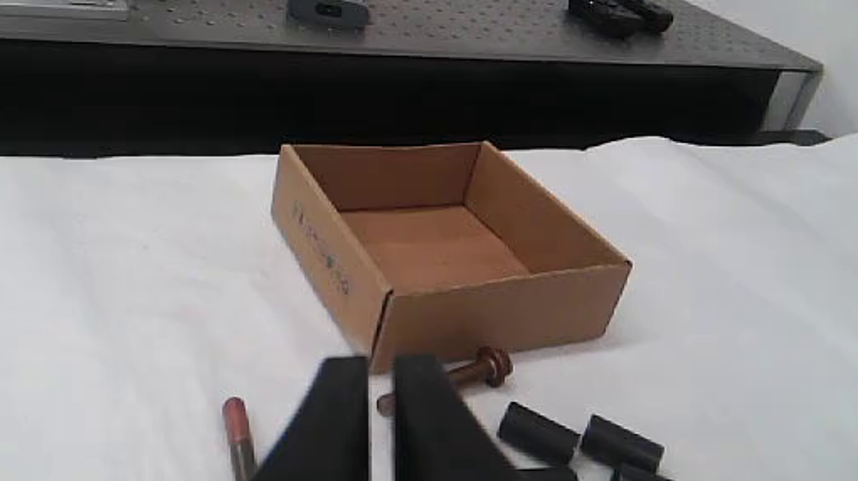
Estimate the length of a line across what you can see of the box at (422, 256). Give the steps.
Real size ≈ 17.6 cm
Opposite edges: (298, 258), (621, 255)
Size in the image = √((621 − 298)² + (258 − 255)²) = 323 px
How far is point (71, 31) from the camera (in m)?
0.562
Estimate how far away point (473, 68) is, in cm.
70.1
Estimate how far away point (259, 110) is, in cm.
63.5
